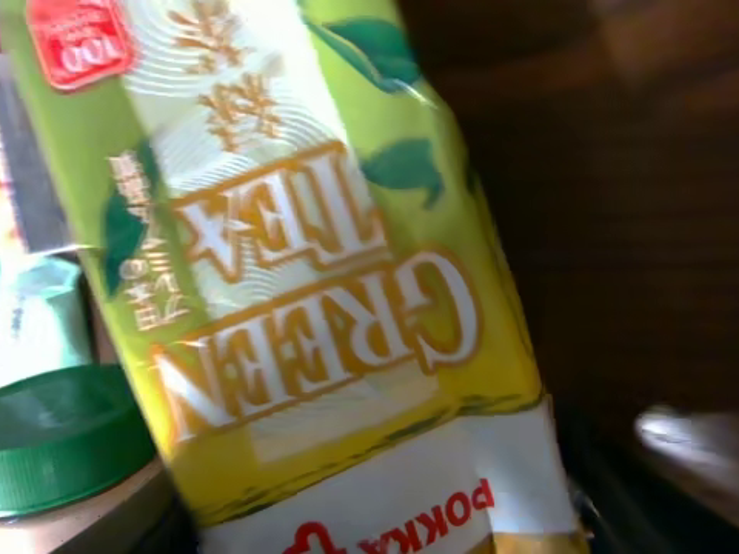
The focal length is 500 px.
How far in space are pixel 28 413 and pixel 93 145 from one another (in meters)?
0.151

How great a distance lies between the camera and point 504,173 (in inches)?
3.57

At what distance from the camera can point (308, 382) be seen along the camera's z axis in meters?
0.067

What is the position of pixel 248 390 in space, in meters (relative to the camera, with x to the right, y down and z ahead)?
(-0.016, 0.015, 0.067)

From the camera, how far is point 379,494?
6.6 cm

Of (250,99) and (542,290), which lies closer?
(250,99)

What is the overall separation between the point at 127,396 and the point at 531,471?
6.41 inches

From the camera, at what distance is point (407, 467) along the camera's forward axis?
67 mm

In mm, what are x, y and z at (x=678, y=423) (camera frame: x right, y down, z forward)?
(51, 25, 80)

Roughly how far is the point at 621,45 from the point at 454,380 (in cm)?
5.7

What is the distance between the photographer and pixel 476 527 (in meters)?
0.068

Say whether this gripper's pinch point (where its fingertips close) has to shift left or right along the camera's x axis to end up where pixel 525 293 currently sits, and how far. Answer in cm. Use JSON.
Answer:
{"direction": "right", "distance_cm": 2.6}

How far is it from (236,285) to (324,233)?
0.045ft

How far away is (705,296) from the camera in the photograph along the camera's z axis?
2.91 inches

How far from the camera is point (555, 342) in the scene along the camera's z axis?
9.1cm

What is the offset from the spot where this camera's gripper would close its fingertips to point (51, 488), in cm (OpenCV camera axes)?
(-10.4, 3.2, 6.5)

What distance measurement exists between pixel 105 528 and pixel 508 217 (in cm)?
7.7

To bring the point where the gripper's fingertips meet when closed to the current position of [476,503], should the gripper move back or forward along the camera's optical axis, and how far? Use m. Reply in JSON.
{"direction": "back", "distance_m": 0.027}

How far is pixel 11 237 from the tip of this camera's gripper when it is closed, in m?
0.179

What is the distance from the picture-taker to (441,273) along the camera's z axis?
6.8 cm

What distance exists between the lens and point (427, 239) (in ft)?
0.222

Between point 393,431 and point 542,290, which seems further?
point 542,290

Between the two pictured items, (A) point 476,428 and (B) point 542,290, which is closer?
(A) point 476,428

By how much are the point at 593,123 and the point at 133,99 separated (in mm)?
70

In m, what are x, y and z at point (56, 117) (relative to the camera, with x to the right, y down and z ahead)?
(-0.043, -0.022, 0.071)
